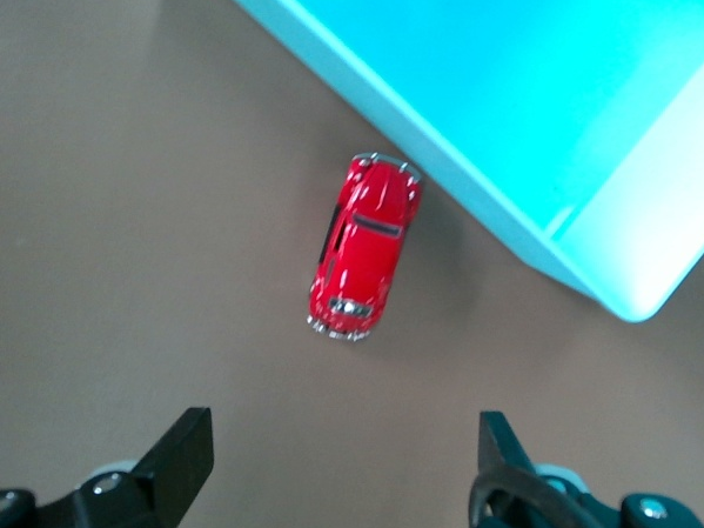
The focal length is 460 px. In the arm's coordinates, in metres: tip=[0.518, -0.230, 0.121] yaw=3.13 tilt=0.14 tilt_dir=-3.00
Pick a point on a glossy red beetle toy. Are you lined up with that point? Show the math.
Glossy red beetle toy: pixel (346, 302)
Spot straight below the gripper: (333, 334)
Offset right in the picture ≈ 0.007 m
Offset up in the picture ≈ 0.023 m
Picture right, in the arm's axes = (cos(yaw), sin(yaw)) = (cos(3.13), sin(3.13)) = (-1.000, 0.012)
Picture up, in the arm's axes = (-sin(yaw), cos(yaw)) = (-0.012, -1.000)
Move = offset right × picture right + offset up × picture up = 0.007 × (-1.000, 0.012) + 0.023 × (-0.012, -1.000) = (-0.007, -0.023) m
Goal = tip + move = (0.518, -0.230) + (-0.007, -0.023) = (0.511, -0.253) m
Distance to move = √((-0.007)² + (-0.023)²) = 0.024 m
Lined up (within 0.02 m)? 0.024 ≥ 0.02, so no
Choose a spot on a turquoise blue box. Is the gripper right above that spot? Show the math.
Turquoise blue box: pixel (576, 102)
Spot straight below the gripper: (333, 334)
Offset right in the picture ≈ 0.165 m
Offset up in the picture ≈ 0.144 m
Picture right, in the arm's axes = (cos(yaw), sin(yaw)) = (cos(3.13), sin(3.13)) = (-1.000, 0.012)
Picture up, in the arm's axes = (-sin(yaw), cos(yaw)) = (-0.012, -1.000)
Move = offset right × picture right + offset up × picture up = 0.165 × (-1.000, 0.012) + 0.144 × (-0.012, -1.000) = (-0.167, -0.142) m
Goal = tip + move = (0.518, -0.230) + (-0.167, -0.142) = (0.351, -0.372) m
Distance to move = √((-0.167)² + (-0.142)²) = 0.219 m
Lined up (within 0.02 m)? 0.219 ≥ 0.02, so no
